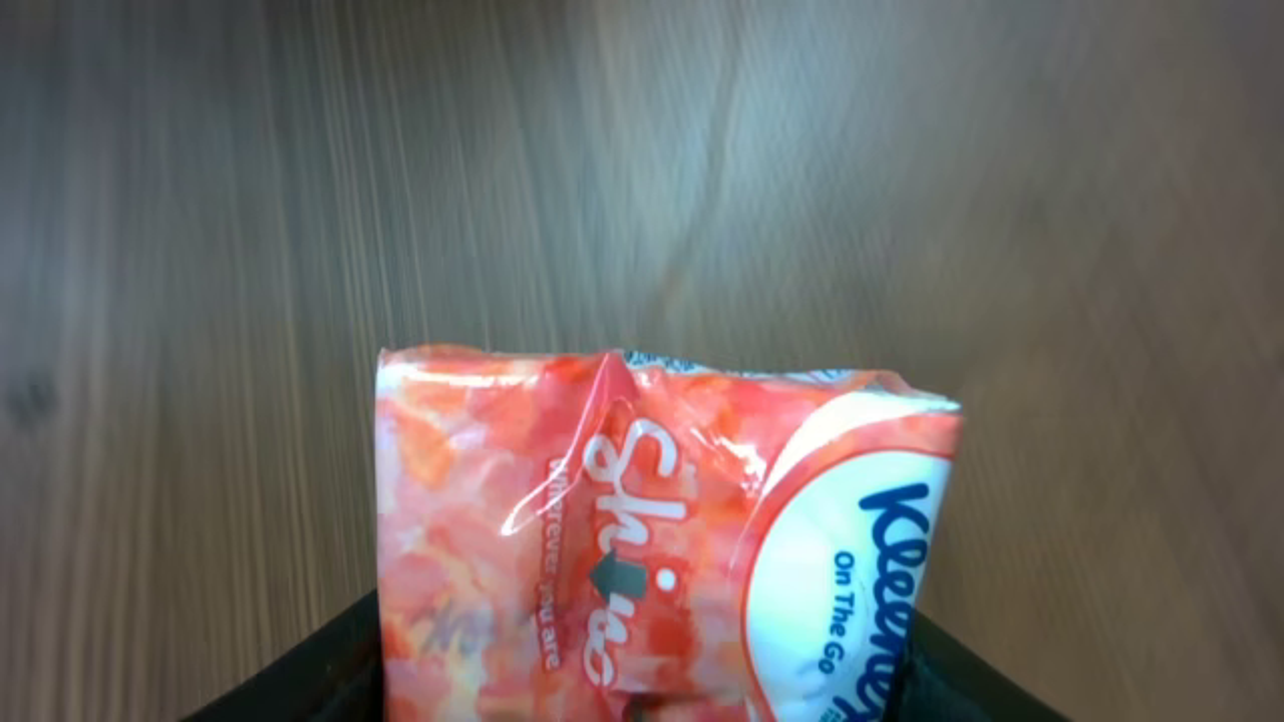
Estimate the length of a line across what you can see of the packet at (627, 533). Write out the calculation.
Physical size: about 6.3 cm
Edge pixels: (378, 533), (931, 533)
Apparent size = 931 - 378 = 553 px
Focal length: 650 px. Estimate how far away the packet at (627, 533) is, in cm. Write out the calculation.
Depth = focal length * physical size / apparent size = 650 * 6.3 / 553 = 7.4 cm
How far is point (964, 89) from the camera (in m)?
0.15
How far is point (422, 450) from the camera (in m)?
0.08
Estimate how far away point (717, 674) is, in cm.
7.2
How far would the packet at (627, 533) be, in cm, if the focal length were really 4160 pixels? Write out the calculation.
Depth = focal length * physical size / apparent size = 4160 * 6.3 / 553 = 47.4 cm
